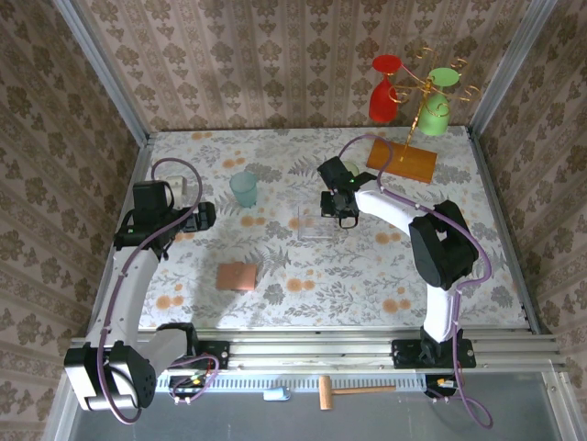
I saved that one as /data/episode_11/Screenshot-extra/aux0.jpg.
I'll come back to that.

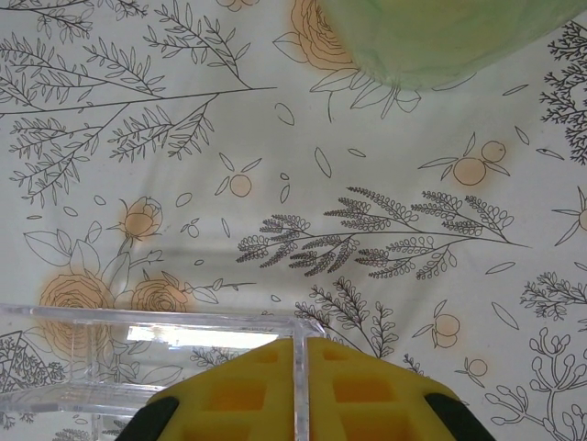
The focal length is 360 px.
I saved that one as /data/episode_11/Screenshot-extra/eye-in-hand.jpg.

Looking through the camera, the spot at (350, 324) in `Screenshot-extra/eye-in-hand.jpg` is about 14.5 centimetres away.
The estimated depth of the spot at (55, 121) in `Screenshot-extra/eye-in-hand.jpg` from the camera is 15.8 centimetres.
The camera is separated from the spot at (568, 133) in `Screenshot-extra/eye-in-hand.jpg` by 12.9 centimetres.
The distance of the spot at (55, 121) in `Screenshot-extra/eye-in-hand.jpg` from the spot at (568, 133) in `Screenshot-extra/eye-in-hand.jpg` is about 21.0 centimetres.
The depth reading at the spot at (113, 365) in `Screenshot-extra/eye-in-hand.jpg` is 16.1 centimetres.
